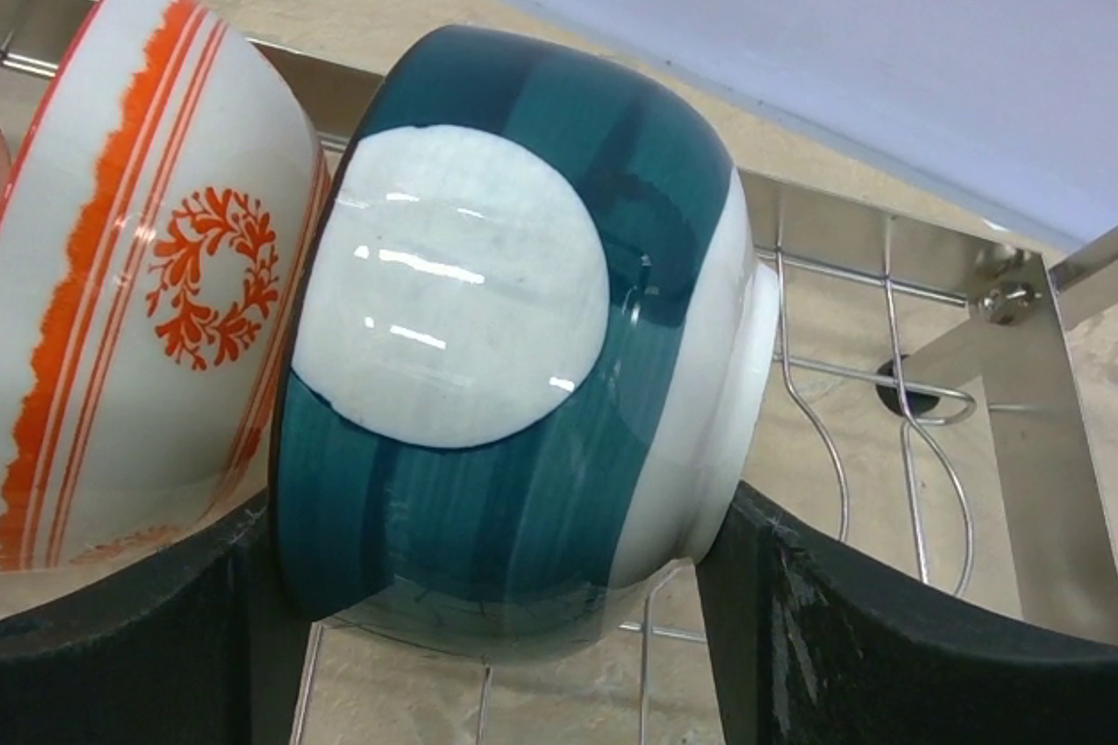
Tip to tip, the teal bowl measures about 3 inches.
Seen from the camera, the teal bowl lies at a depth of 4 inches.
